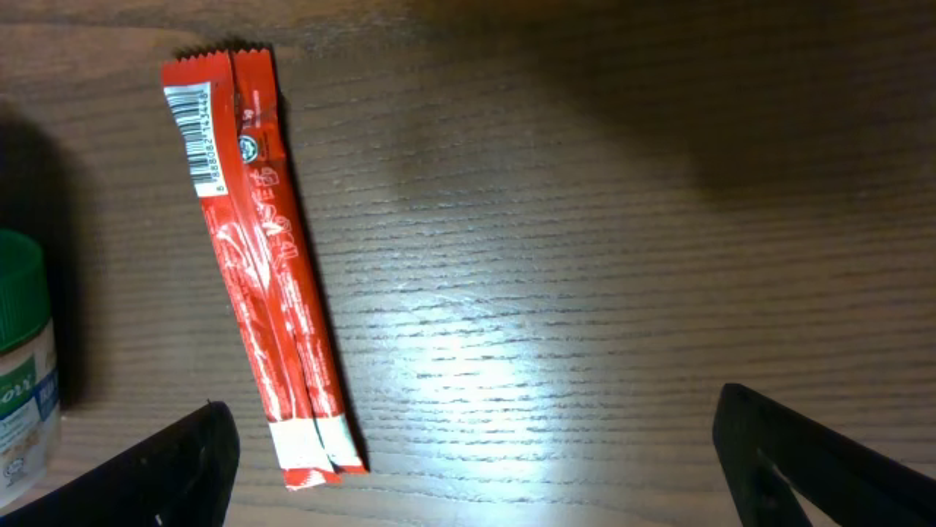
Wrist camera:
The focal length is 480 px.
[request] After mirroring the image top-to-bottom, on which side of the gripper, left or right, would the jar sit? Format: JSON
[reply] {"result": "left"}
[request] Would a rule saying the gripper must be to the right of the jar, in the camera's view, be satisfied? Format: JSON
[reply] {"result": "yes"}
